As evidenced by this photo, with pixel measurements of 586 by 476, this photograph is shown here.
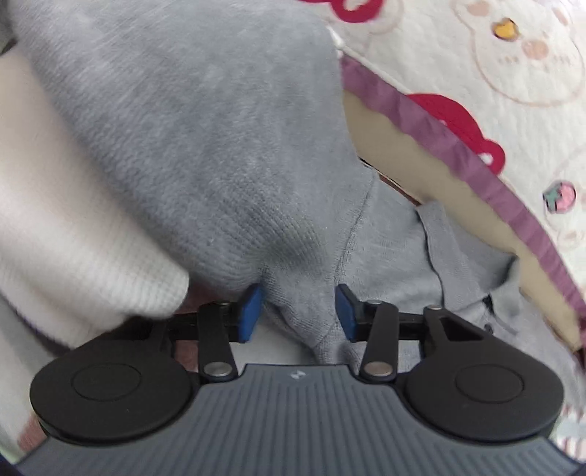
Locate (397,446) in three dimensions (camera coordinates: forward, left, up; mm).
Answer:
(33, -17, -36)

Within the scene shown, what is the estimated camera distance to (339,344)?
7.40 inches

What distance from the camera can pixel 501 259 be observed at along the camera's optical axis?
15.13 inches

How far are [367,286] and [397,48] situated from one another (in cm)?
30.5

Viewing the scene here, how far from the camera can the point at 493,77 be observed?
24.4cm

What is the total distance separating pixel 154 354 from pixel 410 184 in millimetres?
408

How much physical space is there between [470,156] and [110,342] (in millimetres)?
430

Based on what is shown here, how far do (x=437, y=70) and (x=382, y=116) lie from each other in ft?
0.352

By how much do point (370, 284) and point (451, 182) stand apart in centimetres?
23.6

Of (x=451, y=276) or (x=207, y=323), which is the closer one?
(x=207, y=323)

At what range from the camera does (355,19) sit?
27.3cm

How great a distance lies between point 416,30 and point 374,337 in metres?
0.372

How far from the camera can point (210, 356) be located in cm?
6.4

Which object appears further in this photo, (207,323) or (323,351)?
(323,351)

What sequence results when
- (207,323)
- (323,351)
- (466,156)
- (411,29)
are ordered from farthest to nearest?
(466,156), (411,29), (323,351), (207,323)

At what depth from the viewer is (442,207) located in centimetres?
38.6

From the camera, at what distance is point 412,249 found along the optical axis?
0.317 meters

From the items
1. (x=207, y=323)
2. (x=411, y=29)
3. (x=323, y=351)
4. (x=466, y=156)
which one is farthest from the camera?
(x=466, y=156)

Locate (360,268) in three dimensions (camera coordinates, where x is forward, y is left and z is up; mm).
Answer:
(254, -62, -32)

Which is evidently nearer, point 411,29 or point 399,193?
point 411,29

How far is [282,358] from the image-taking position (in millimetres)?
184

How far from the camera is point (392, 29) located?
26.5 centimetres

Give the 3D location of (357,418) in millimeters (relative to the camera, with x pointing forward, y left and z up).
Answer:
(42, -12, -35)
